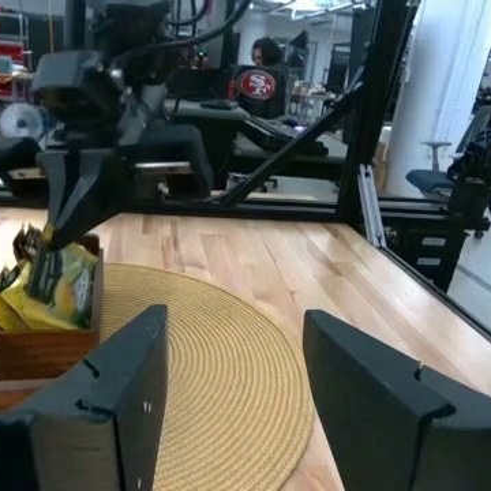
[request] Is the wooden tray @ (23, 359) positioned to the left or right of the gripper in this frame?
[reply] left
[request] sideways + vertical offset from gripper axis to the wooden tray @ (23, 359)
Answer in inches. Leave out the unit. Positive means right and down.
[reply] -4.6, 3.7
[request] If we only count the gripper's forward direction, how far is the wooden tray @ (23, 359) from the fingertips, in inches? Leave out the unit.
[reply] 5.0
